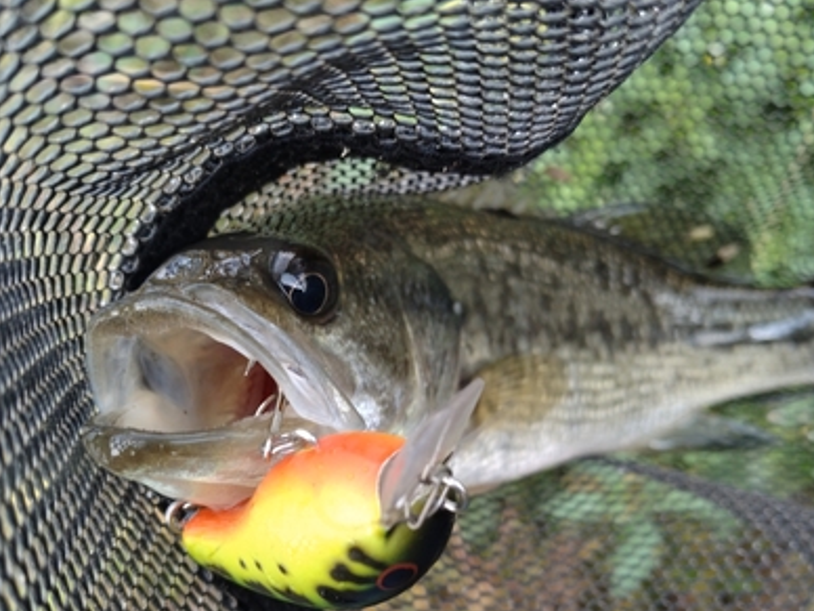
Query: Is the fishing lure more than 2 centimetres wide, edge to edge? True or false?
Result: true
